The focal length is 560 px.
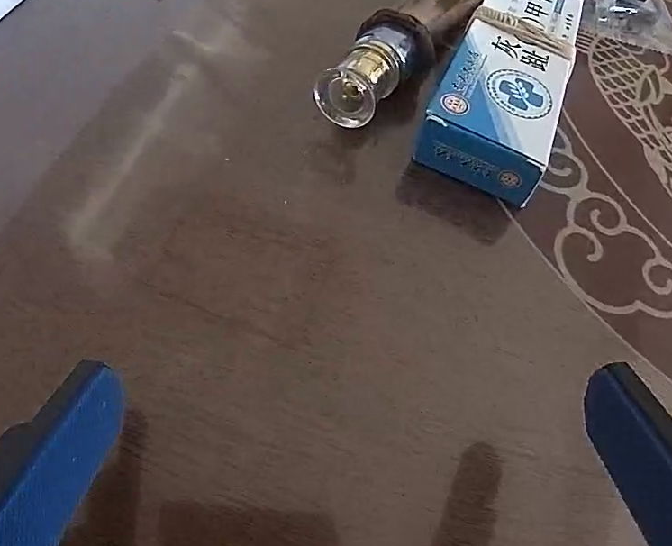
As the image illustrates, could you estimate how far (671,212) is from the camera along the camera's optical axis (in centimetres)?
18.7

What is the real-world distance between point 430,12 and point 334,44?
43 mm

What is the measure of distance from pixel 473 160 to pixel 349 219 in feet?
0.139

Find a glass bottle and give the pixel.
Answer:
(391, 53)

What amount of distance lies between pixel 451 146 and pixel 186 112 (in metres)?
0.087

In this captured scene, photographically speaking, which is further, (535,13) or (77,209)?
(535,13)

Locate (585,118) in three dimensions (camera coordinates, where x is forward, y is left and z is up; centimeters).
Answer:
(20.4, -10.2, 6.1)

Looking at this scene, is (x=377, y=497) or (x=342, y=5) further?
(x=342, y=5)

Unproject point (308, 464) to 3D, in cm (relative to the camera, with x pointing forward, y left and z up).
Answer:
(12.9, 0.7, -4.6)

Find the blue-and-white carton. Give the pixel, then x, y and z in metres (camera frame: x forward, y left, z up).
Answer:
[504,71], at (0.174, -0.057, 0.068)

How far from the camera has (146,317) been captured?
0.460ft

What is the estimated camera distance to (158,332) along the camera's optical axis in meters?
0.139

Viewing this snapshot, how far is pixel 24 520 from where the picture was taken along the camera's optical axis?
7.0 cm

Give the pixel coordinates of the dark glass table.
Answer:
(229, 305)

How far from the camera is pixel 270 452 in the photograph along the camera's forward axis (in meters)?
0.129

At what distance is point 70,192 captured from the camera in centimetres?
15.4

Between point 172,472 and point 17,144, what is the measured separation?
116 millimetres

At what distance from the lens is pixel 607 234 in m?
0.176

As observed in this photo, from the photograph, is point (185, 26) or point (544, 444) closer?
point (544, 444)

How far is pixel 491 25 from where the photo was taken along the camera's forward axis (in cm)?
18.7
